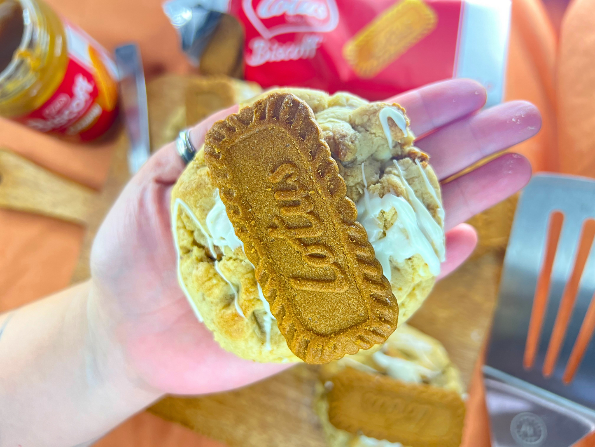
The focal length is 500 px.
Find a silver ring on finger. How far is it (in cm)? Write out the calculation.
Location: (185, 147)
Edge pixels: (182, 130), (188, 163)
Span in the image = √((188 − 182)² + (163 − 130)²) = 34 px
Physical span ≈ 1.2 cm
Distance = focal length × physical span ÷ span in the image = 500 × 1.2 ÷ 34 = 17.6 cm
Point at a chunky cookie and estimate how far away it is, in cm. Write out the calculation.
Location: (376, 203)
Edge pixels: (186, 293), (426, 160)
Span in the image = √((426 − 186)² + (293 − 160)²) = 274 px
Physical span ≈ 8.1 cm
Distance = focal length × physical span ÷ span in the image = 500 × 8.1 ÷ 274 = 14.8 cm
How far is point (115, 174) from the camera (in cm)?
24.5
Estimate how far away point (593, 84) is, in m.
0.221
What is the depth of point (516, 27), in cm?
24.5
